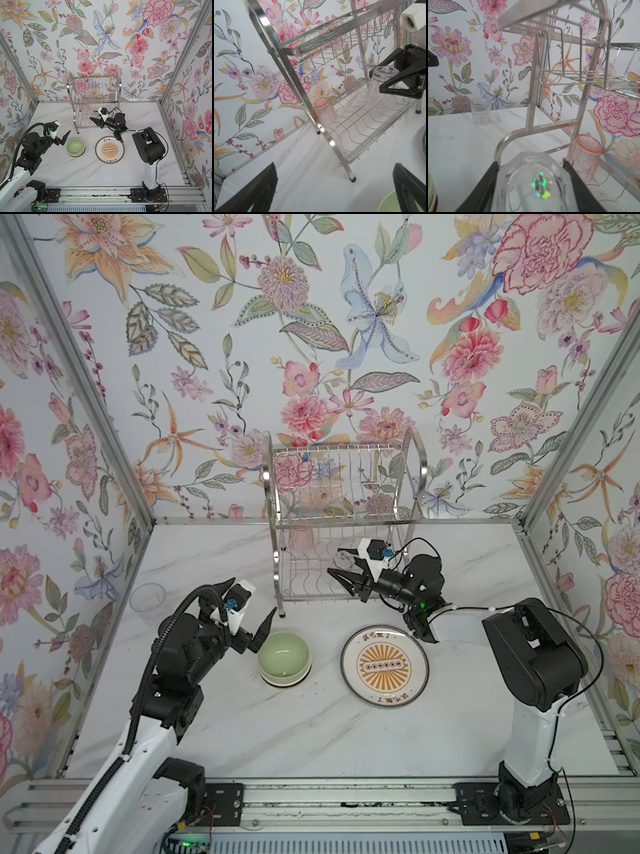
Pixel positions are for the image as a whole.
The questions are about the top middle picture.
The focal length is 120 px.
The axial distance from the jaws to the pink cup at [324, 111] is 30.2 cm.
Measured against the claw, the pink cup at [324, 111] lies left.
